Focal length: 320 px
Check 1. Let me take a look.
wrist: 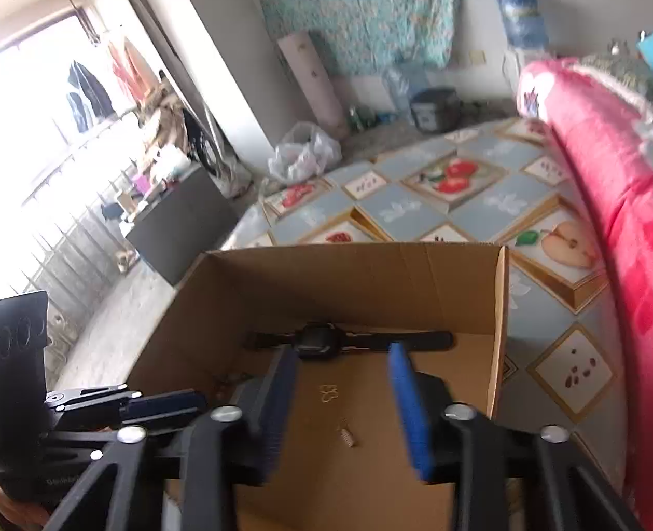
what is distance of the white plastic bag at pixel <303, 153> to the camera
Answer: 66.5 inches
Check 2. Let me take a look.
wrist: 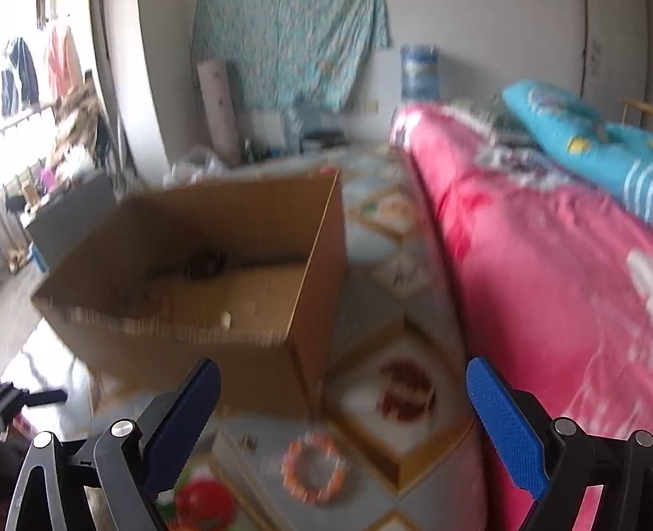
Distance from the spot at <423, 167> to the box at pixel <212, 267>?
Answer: 17.8 inches
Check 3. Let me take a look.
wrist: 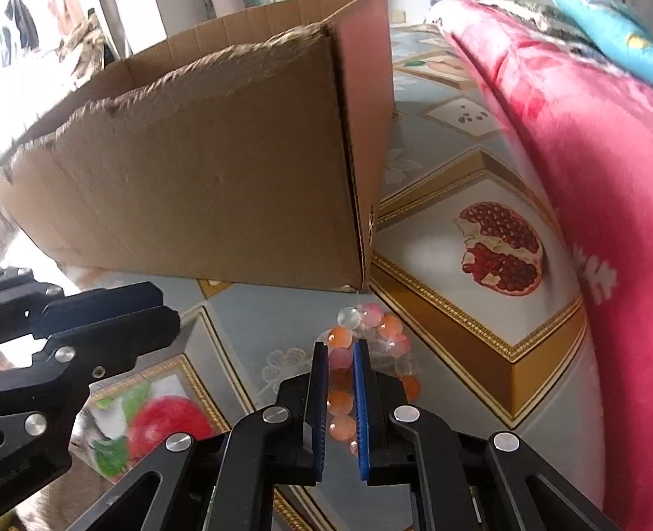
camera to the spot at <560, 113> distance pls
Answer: 8.1 inches
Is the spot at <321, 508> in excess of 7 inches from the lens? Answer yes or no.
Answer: No
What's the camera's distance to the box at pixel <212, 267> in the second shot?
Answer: 15.2 inches
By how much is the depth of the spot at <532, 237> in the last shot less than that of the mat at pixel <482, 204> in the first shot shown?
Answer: 8.5 inches
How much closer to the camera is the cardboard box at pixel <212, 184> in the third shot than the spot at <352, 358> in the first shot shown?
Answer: 7.4 inches
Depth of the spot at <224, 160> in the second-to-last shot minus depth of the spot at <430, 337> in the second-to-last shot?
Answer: 70.8 inches
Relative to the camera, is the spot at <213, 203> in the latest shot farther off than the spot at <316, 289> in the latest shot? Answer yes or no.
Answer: No
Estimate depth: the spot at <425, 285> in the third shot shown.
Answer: 5.6 inches
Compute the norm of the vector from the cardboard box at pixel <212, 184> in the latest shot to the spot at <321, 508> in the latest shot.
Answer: 4.8 inches
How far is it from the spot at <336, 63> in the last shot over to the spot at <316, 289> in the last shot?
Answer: 4.1 inches
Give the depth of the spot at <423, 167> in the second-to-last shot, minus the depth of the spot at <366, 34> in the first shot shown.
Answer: -38.7 inches
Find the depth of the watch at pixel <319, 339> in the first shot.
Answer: 12.3 inches
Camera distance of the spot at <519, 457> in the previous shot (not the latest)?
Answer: 2.5 inches
